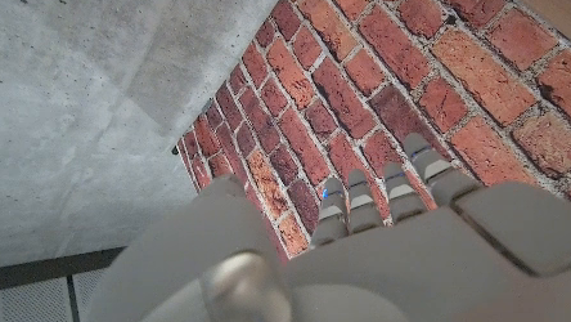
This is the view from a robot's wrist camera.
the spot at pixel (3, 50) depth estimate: 26 inches
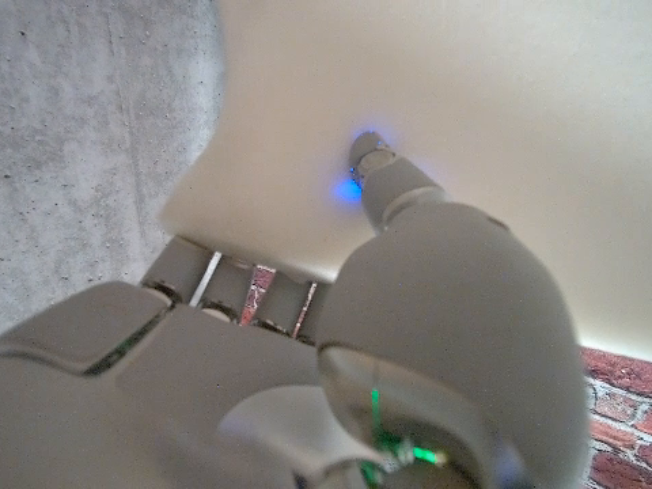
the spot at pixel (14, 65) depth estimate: 13 inches
